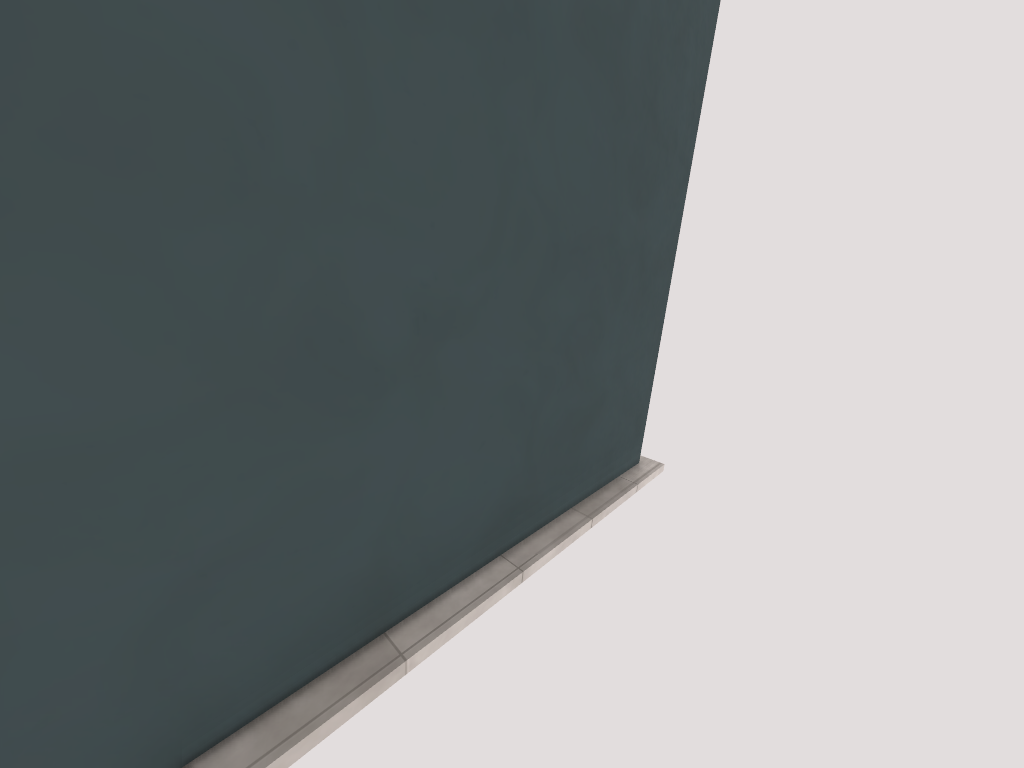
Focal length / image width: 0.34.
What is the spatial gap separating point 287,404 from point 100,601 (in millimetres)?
423

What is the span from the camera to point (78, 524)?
591 millimetres

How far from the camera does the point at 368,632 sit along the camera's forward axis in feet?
3.526

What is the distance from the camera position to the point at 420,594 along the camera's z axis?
119.7 cm

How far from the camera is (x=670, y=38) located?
154.7 centimetres

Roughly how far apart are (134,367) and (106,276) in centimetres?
14.0

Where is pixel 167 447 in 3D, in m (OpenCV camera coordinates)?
(-0.601, 0.111, 0.651)

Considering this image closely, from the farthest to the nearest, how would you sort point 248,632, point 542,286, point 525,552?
point 525,552 → point 542,286 → point 248,632

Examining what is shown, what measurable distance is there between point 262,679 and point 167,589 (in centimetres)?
35.9

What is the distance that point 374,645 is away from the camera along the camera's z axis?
42.46 inches

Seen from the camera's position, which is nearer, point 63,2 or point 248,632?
point 63,2

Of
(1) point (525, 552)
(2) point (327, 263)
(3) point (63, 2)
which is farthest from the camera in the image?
(1) point (525, 552)

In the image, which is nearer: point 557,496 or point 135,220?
point 135,220

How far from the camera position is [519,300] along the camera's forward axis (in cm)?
122.9

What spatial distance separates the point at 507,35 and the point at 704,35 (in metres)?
1.419

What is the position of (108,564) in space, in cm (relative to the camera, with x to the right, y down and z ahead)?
(-67.9, 30.4, 62.8)

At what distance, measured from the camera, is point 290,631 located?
0.897 meters

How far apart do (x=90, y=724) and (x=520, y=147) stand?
156.0cm

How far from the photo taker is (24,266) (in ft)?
1.638

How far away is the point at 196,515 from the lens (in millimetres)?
704

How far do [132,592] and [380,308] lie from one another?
692mm

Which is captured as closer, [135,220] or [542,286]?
[135,220]

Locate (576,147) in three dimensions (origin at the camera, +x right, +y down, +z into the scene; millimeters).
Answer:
(219, -803, 1267)
